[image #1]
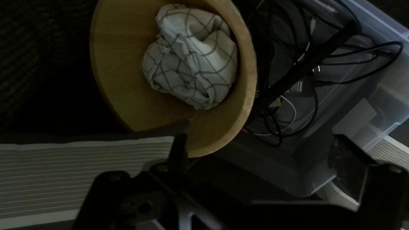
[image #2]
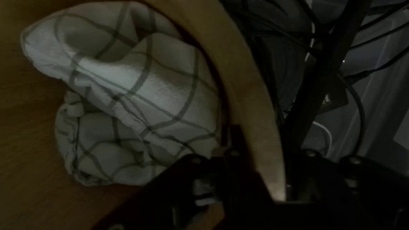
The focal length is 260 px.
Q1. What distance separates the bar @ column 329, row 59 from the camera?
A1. 28.1 centimeters

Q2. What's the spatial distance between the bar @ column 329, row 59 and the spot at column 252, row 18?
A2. 9.4 centimeters

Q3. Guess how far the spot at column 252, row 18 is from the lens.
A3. 28.2 centimeters

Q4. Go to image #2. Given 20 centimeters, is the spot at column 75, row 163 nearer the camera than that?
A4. no

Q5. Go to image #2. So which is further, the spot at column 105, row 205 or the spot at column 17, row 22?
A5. the spot at column 105, row 205

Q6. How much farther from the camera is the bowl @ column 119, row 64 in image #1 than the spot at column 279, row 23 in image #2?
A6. 20.1 centimeters

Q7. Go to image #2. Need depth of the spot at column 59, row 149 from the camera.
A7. 27.4 centimeters

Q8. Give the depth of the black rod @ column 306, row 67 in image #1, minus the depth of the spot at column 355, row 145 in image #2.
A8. 7.7 centimeters

